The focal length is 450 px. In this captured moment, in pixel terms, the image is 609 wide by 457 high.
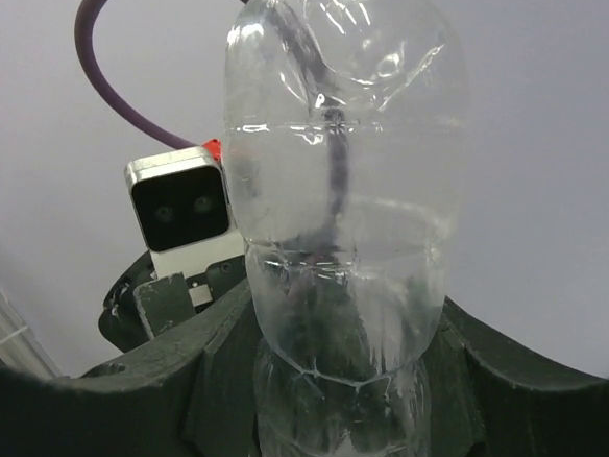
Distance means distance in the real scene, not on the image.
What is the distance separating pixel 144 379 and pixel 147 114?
562 mm

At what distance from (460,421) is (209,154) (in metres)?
0.181

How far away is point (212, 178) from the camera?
0.221 meters

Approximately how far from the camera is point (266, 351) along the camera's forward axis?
126mm

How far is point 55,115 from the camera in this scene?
0.583 m

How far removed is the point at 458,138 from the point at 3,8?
574 mm

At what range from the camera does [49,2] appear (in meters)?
0.562

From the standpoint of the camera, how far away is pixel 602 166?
57.6 cm

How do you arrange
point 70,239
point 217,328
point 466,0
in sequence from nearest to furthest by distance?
point 217,328
point 466,0
point 70,239

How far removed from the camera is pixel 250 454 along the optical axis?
0.378 ft

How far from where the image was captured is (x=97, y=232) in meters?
0.605

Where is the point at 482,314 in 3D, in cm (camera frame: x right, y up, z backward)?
(24.9, -12.0, -61.1)

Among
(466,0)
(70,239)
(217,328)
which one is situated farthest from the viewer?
(70,239)

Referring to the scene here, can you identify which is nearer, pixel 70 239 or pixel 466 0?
pixel 466 0

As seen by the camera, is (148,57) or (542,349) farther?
(542,349)

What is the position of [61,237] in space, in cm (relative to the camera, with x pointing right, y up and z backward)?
(-31.0, -1.1, -60.7)

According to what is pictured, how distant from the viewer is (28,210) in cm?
60.3

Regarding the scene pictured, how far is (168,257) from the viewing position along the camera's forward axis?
22.0 cm

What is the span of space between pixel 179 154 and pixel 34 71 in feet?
1.535

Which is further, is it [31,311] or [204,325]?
[31,311]

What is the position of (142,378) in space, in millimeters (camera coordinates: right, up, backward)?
(-24, -22, -70)

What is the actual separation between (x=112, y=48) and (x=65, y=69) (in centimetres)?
6.3

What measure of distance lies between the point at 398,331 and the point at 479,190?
20.42 inches
